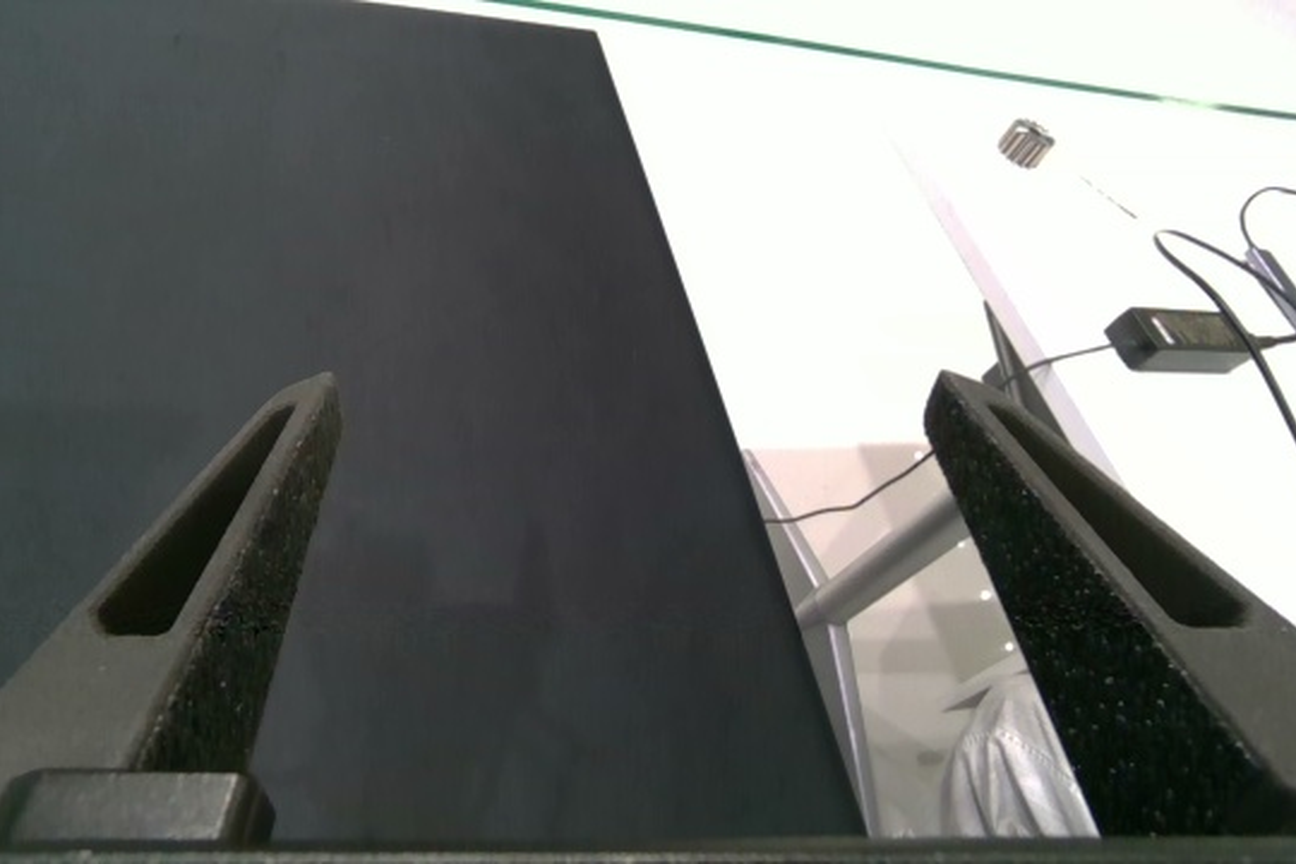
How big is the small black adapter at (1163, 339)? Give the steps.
Real size ≈ 11.2 cm
Opposite edges: (1110, 339), (1239, 339)
Apparent size = 1239 - 1110 = 129 px
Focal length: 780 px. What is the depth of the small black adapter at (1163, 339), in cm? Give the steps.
Depth = focal length · real size / apparent size = 780 · 11.2 / 129 = 67.7 cm
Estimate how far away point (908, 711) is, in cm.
126.8
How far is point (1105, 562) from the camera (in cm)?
8.4
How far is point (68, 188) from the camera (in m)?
0.500
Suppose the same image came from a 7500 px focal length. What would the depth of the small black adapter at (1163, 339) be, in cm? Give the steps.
Depth = focal length · real size / apparent size = 7500 · 11.2 / 129 = 651.2 cm
